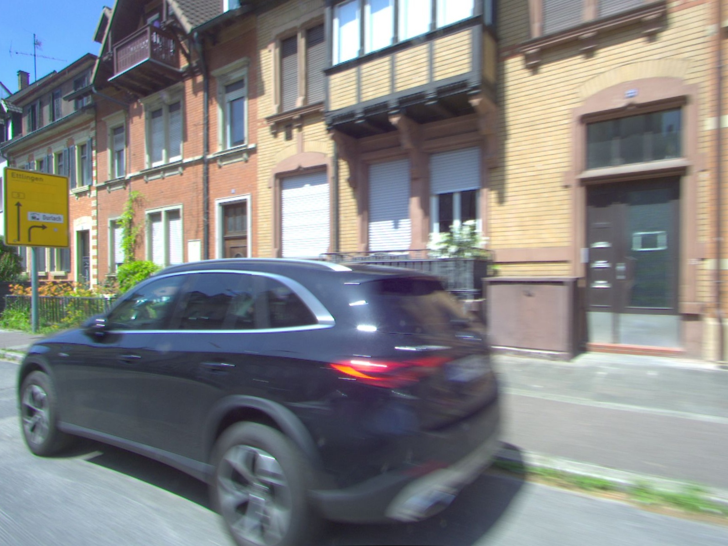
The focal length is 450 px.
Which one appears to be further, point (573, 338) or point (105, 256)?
point (105, 256)

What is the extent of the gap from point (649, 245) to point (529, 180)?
2181 millimetres

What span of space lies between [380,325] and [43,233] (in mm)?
14271

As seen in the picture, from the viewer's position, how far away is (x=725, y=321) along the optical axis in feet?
19.4

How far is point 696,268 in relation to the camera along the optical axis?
6.29 meters

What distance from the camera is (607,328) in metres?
7.19

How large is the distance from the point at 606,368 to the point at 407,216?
15.9ft

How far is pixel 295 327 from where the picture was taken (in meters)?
2.62

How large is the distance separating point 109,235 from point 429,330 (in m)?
17.7

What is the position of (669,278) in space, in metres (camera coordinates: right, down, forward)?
(4.75, 0.08, 6.71)

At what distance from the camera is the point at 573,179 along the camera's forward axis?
24.0 ft

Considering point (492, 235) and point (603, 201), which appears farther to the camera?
point (492, 235)

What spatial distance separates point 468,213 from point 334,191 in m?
5.11

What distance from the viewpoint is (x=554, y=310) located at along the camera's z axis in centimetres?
674

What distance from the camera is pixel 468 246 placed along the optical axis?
765 cm

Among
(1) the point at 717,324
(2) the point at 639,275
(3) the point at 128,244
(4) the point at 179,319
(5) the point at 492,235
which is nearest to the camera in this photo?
(4) the point at 179,319

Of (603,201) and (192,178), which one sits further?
(192,178)

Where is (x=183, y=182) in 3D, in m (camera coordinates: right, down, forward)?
(-5.56, -2.68, 14.16)

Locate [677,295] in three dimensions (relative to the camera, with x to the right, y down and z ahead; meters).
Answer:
(4.82, 0.33, 6.62)

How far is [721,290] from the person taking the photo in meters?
6.04

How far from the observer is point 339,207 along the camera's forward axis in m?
10.5

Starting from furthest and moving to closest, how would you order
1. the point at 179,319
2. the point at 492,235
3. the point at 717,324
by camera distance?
1. the point at 492,235
2. the point at 717,324
3. the point at 179,319

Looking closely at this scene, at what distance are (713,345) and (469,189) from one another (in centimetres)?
466
